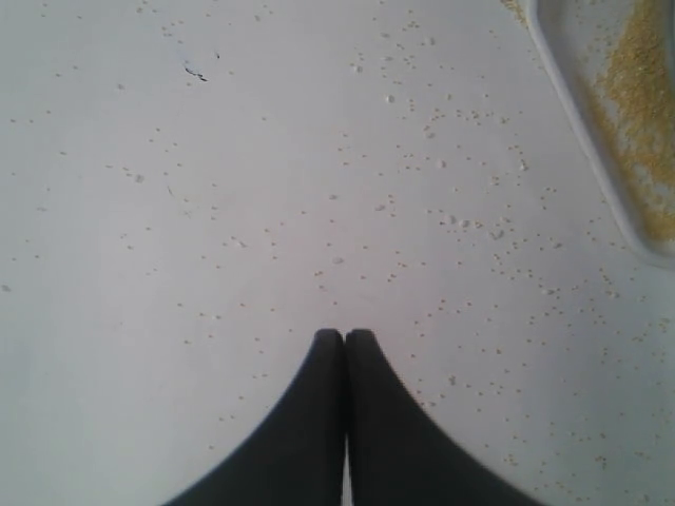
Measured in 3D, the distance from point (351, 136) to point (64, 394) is eight inches.
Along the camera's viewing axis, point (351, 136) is twelve inches out.
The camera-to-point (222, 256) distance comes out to twelve inches.
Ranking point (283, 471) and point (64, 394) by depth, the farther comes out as point (64, 394).
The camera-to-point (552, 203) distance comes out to twelve inches.
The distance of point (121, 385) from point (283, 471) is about ten inches.
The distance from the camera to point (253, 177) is twelve inches.
